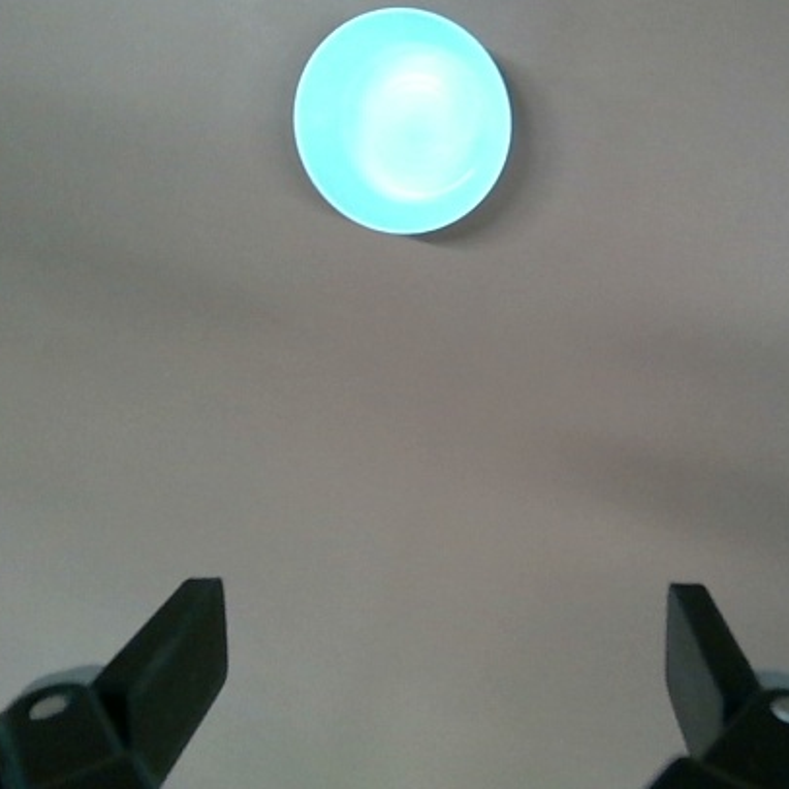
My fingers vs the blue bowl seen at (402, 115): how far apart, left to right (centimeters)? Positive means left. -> +4.6
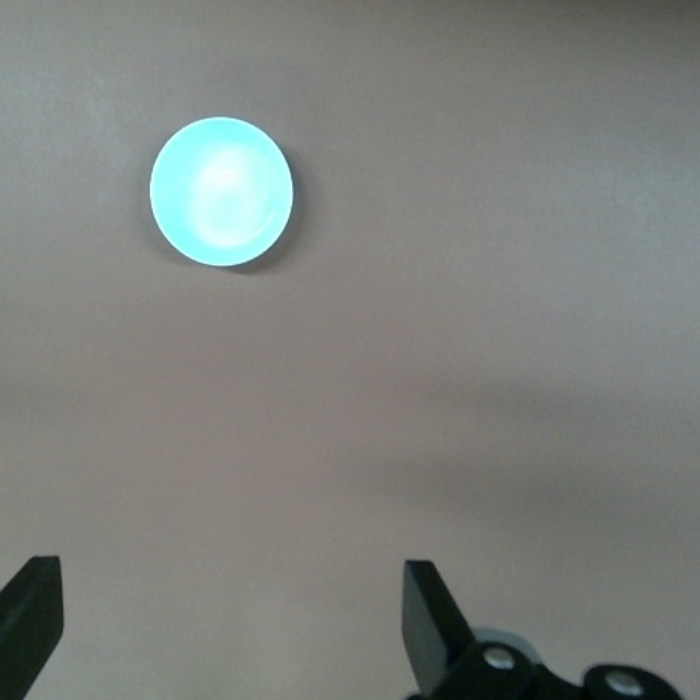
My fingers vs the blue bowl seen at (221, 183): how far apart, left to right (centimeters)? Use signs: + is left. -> +3.5
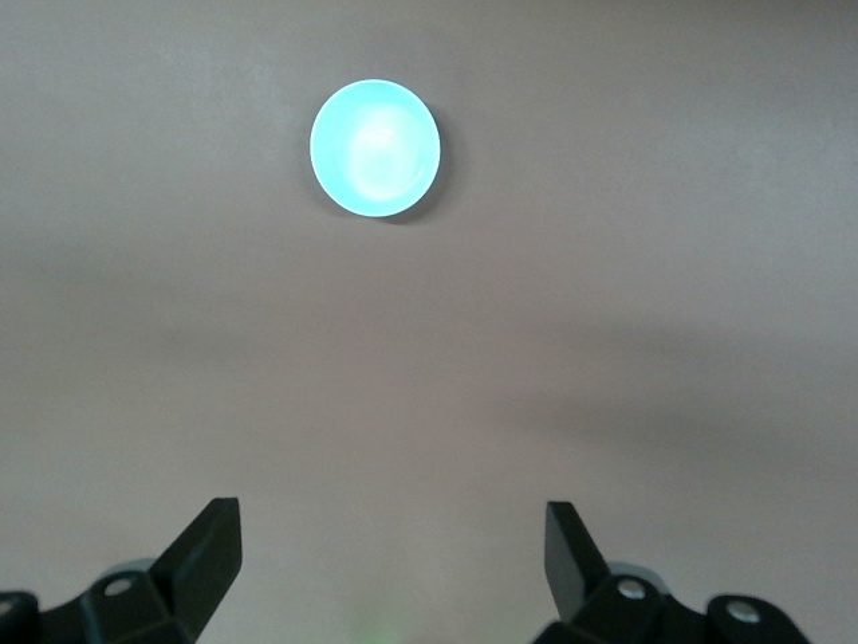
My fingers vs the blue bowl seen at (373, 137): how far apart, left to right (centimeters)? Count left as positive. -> +4.3
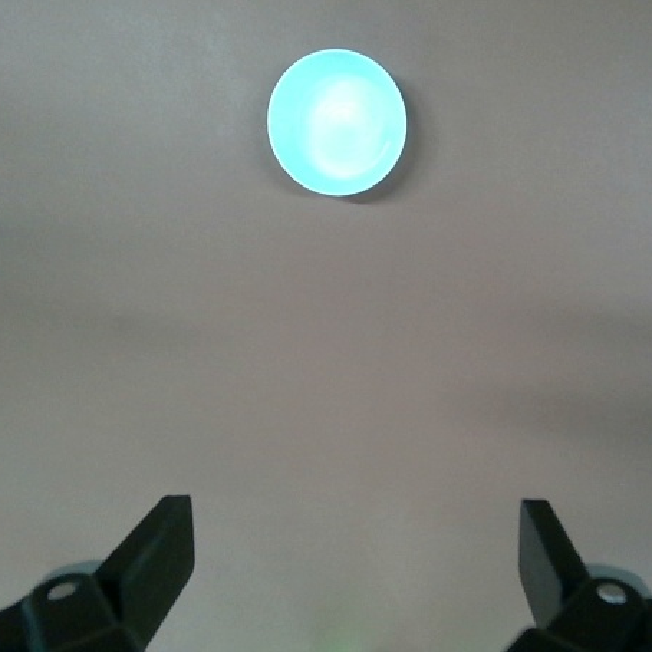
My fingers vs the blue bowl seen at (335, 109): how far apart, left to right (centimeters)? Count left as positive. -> +4.3
